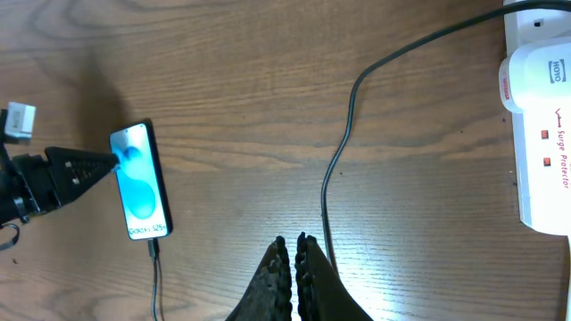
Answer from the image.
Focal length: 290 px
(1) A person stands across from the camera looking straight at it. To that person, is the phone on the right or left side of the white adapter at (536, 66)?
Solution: right
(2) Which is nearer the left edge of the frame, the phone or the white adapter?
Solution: the phone
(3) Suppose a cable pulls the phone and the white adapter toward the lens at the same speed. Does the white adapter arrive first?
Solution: yes
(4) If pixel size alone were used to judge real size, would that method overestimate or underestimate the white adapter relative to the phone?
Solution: overestimate
